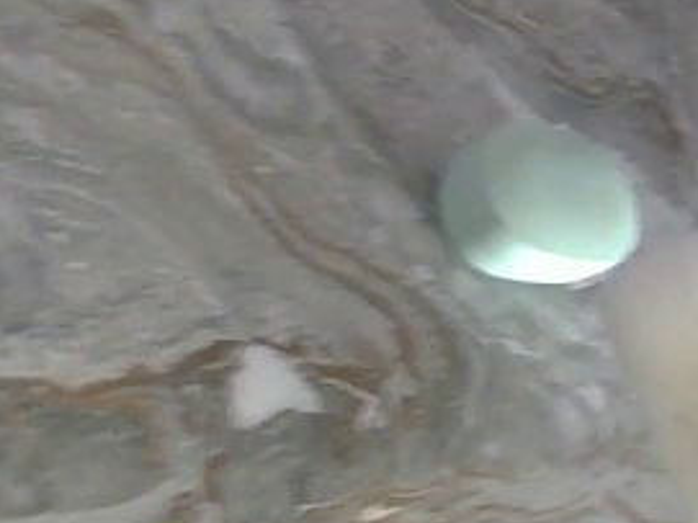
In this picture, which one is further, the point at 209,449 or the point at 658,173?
the point at 658,173

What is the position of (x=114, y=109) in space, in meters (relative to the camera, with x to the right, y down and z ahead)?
(-0.051, -0.034, 0.231)

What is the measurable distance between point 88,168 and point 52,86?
0.065ft

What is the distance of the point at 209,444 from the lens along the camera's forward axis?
0.709 feet

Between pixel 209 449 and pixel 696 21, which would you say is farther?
pixel 696 21

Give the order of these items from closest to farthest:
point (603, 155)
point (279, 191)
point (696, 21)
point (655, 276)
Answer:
1. point (655, 276)
2. point (279, 191)
3. point (603, 155)
4. point (696, 21)

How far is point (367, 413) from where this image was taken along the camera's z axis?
0.240 metres

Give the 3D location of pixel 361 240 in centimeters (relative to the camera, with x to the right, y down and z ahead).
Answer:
(0.4, -0.5, 25.8)

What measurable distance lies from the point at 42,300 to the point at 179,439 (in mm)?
39

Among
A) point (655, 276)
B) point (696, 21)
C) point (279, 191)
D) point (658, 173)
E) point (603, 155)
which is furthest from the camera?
point (696, 21)

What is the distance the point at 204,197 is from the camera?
0.236m

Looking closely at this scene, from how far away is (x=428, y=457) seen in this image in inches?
9.65

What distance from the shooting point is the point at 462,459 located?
0.250 meters

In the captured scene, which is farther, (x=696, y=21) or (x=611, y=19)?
(x=696, y=21)

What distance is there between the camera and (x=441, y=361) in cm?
25.8

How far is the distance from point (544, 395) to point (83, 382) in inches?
4.94

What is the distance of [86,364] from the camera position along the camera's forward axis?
0.208 metres

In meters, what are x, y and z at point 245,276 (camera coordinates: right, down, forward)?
(-0.023, 0.003, 0.235)

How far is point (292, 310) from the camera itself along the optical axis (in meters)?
0.239

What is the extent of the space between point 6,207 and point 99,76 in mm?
40

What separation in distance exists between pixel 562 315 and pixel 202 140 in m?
0.116

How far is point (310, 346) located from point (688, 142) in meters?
0.192

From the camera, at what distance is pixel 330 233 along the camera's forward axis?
0.830 ft
